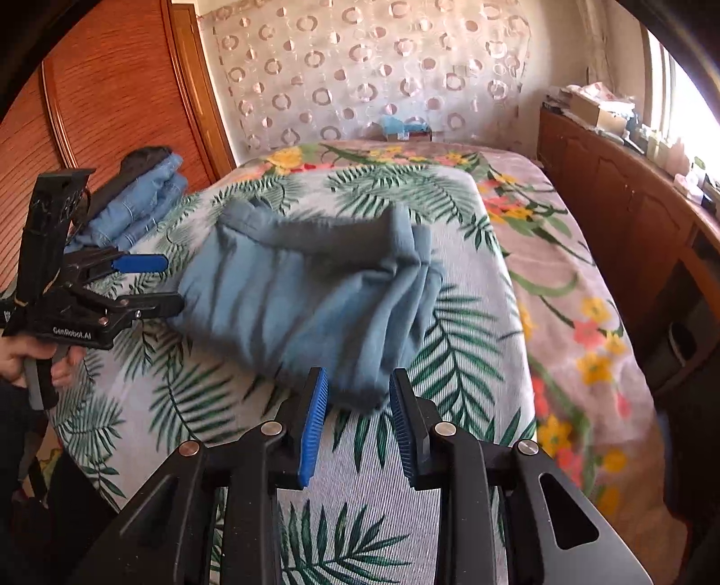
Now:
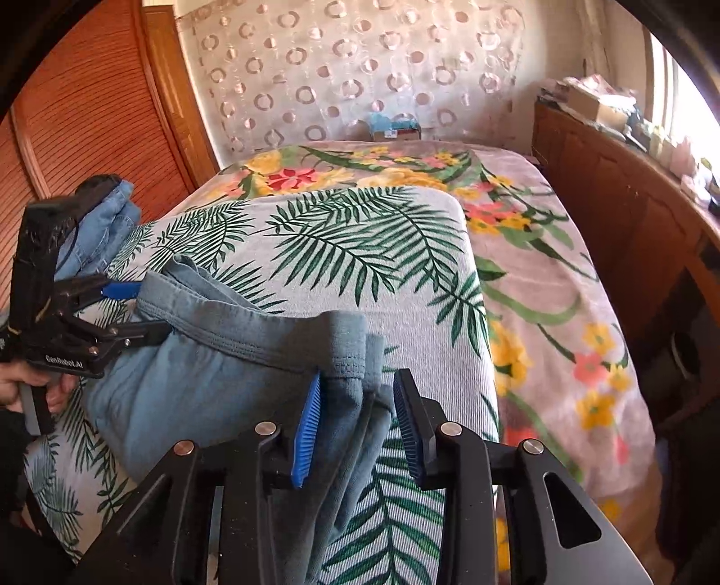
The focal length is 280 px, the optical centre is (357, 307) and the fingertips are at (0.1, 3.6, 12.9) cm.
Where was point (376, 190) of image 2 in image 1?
[408, 167]
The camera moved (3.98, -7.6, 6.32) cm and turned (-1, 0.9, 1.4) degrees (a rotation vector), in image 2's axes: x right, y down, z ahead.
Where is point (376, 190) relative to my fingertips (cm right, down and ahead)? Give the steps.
In image 1: (408, 167)
Lens distortion: too large to triangulate
Estimated depth ≈ 29.1 cm
Right of the camera ≈ 2.1 cm
Down from the camera ≈ -13.0 cm
Offset = (right, down, depth) - fingertips = (2.1, -13.0, 29.1) - (0.1, 3.6, 12.9) = (2.0, -16.6, 16.2) cm
Would the fingertips close on that exact spot? no
